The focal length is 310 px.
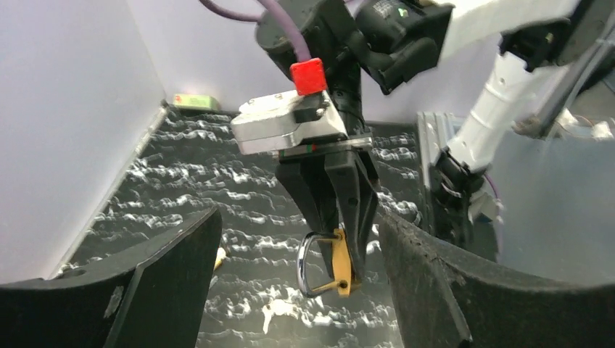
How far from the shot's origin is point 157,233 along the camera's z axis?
0.654m

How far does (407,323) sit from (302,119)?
12.5cm

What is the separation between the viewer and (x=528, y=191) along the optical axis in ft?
2.248

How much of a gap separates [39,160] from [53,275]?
0.742ft

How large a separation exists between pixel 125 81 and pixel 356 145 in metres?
0.771

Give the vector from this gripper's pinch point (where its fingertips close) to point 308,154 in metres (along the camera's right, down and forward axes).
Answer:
(0.007, -0.035, 0.090)

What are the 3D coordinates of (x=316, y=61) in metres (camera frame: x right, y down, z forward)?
(0.009, -0.067, 0.183)

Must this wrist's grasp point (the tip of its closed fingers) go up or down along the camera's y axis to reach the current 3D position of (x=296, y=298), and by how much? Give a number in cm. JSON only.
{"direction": "down", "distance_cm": 19.8}

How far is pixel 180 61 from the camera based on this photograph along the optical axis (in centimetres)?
85.4

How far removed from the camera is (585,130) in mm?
789

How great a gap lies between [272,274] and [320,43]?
0.455 m

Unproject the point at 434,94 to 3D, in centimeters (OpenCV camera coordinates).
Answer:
(34.4, -21.5, 81.3)

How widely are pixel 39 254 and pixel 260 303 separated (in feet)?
1.446

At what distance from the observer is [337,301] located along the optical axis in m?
0.551

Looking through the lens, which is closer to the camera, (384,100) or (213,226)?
(213,226)

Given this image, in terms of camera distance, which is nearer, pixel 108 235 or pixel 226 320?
pixel 226 320

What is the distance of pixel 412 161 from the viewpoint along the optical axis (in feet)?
2.476

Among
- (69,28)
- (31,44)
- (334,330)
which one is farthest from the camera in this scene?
(69,28)

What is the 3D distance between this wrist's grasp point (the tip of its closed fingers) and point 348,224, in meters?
0.118

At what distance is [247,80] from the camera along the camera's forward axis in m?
0.859

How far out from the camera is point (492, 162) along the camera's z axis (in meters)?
0.741

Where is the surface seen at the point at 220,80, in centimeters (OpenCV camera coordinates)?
(-22.9, -27.1, 87.7)

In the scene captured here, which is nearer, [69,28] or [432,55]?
[432,55]

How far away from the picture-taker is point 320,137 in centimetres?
23.1

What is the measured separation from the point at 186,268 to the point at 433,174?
66.7 cm

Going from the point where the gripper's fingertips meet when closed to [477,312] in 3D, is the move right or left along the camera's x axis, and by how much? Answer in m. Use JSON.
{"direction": "right", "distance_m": 0.039}

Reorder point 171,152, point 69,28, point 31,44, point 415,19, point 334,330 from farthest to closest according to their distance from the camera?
point 171,152 → point 69,28 → point 31,44 → point 334,330 → point 415,19
